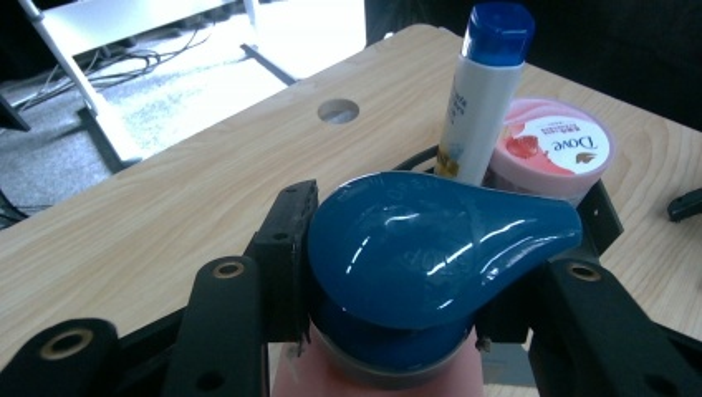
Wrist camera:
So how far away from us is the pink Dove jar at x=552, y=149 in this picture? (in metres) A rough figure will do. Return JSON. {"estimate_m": 0.27}
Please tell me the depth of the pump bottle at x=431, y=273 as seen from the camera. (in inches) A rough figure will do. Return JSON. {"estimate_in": 3}
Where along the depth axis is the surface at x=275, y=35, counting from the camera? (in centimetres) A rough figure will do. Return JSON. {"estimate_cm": 182}
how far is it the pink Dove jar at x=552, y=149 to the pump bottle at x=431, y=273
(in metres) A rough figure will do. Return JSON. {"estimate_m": 0.25}
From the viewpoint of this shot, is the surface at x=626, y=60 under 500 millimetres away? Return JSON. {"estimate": false}
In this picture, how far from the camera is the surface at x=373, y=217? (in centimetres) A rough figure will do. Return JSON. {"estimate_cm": 7}
